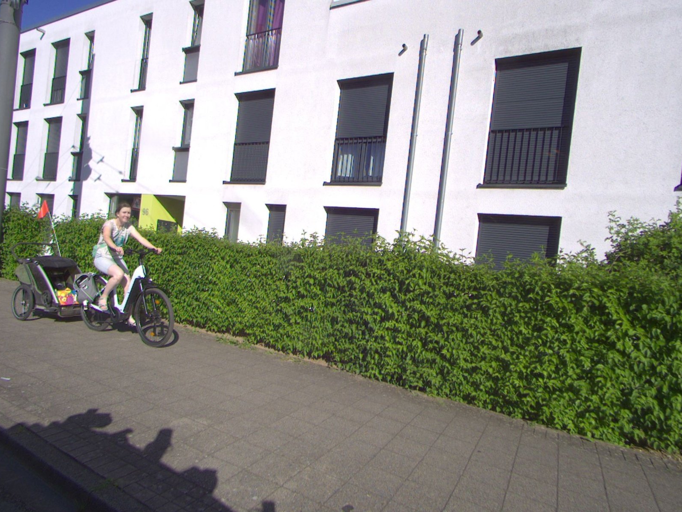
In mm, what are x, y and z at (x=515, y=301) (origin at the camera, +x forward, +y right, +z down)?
(4268, 1768, 444)

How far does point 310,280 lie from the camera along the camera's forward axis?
557 cm

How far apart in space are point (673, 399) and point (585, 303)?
0.99 metres

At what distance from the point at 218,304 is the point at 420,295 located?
3.34 metres

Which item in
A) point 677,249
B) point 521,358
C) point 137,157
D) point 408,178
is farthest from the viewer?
point 137,157

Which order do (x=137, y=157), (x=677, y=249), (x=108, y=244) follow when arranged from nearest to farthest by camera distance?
1. (x=677, y=249)
2. (x=108, y=244)
3. (x=137, y=157)

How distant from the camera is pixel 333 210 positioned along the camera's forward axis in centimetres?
990

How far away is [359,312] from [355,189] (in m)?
4.68

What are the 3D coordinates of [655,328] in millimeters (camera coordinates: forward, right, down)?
(3726, 2782, 620)

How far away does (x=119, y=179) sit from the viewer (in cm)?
1385

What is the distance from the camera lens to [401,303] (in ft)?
16.3

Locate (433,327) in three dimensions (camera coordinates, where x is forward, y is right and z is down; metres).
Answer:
(4.73, 1.04, 0.77)

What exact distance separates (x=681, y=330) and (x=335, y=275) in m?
3.46

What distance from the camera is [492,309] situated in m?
4.36

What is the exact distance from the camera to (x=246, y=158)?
11.3 meters

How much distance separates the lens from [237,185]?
36.7ft

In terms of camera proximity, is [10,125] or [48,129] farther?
[48,129]

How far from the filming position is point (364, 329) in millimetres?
5149

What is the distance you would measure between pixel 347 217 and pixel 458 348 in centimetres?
552

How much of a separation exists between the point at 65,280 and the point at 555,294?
697 centimetres

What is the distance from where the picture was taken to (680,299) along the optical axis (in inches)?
141

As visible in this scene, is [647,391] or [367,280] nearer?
[647,391]

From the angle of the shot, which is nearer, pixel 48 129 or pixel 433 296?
pixel 433 296
